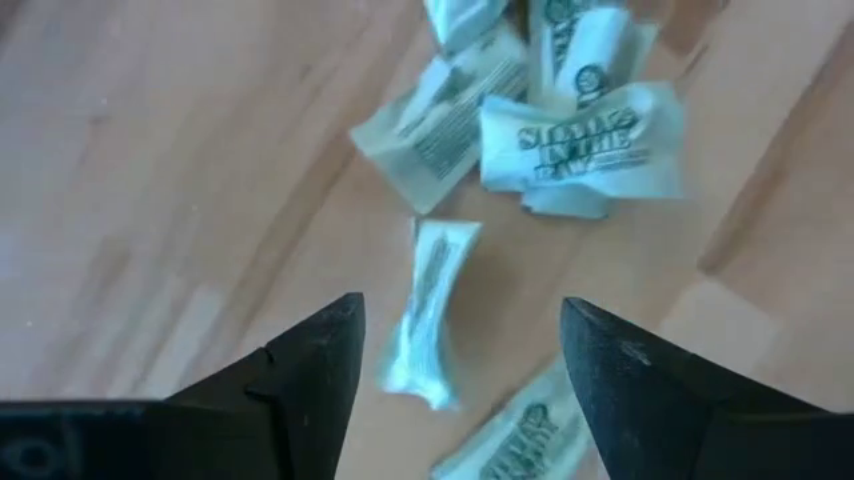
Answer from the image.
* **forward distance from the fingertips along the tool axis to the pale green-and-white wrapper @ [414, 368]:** 14 millimeters.
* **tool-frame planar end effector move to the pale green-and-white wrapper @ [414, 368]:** Left by 15 millimeters; down by 25 millimeters.
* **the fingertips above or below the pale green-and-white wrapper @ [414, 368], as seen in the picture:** Above.
